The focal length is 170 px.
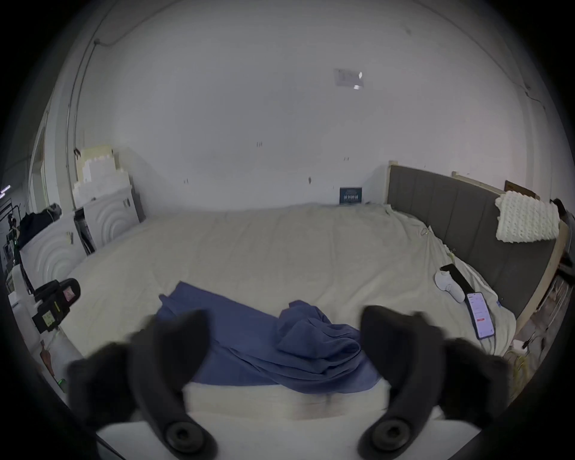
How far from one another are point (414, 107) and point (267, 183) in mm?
1360

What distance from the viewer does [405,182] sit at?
2.753 ft

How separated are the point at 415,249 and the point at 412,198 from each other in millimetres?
398

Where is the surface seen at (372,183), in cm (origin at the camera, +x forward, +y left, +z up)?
(115.8, -63.8, 35.4)

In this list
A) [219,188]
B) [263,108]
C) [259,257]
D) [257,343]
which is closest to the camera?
[257,343]

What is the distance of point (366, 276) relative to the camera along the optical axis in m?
0.477

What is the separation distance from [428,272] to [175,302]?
2.617 feet

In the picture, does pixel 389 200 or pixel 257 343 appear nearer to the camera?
pixel 257 343

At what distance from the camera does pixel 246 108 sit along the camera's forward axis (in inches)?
38.13

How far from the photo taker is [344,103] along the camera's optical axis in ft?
3.065

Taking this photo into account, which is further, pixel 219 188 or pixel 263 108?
pixel 219 188

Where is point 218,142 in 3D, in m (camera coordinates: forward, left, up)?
(1.067, 0.506, 0.640)

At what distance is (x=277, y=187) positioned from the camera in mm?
1198

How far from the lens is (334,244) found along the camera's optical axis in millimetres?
659

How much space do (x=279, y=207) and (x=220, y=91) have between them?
100.4 cm

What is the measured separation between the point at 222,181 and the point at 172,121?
699mm

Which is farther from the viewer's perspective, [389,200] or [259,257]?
[389,200]

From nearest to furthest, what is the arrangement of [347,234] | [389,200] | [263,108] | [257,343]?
[257,343] < [347,234] < [263,108] < [389,200]

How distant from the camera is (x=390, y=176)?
1020mm

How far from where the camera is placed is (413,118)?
0.901 m

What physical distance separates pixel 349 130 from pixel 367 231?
76.2cm

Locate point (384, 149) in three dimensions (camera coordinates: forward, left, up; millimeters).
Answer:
(1043, -718, 603)

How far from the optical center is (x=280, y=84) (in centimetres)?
89.1
